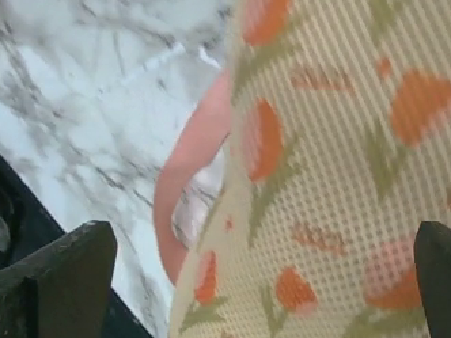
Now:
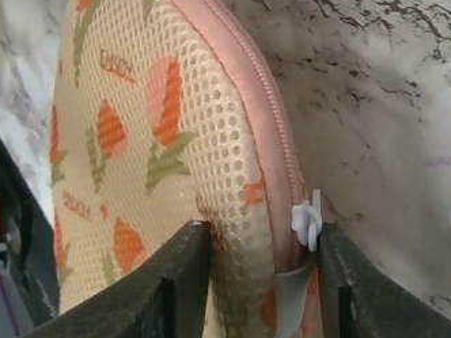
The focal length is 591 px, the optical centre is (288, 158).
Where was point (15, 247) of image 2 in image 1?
[1, 244]
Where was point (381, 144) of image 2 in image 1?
out of view
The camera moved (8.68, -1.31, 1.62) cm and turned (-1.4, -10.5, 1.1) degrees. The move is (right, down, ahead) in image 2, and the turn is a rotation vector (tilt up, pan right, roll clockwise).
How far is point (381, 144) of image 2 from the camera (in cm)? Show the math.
Match in image 1: out of view, so can't triangulate
Estimated depth ≈ 16.6 cm
